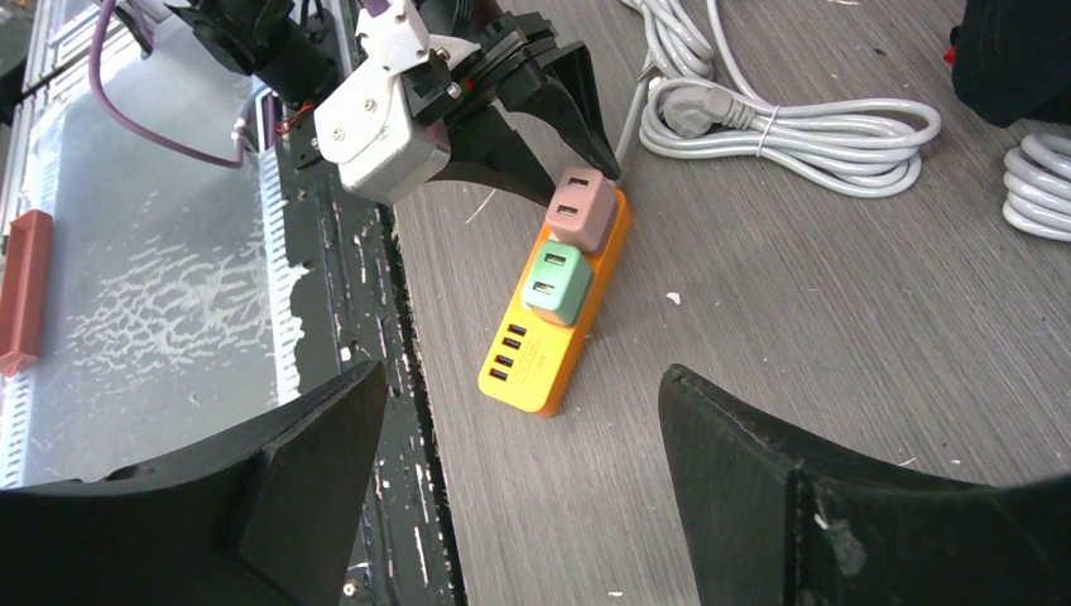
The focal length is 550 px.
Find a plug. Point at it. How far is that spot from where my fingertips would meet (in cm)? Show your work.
Where the fingertips would meet: at (517, 376), depth ≈ 14.9 cm
Plug: at (581, 211), depth ≈ 31.6 cm
Forward = object depth - fingertip depth = 31.6 - 14.9 = 16.7 cm
Right of the fingertips ≈ 3.3 cm
Down from the fingertips ≈ -7.5 cm
Total distance = √(forward² + right² + down²) = √(16.7² + 3.3² + (-7.5)²) = 18.6 cm
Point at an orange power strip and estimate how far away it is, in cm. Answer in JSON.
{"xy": [541, 346], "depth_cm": 34.8}
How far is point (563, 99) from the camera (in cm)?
26.4
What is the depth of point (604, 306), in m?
0.38
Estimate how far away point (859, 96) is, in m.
0.35
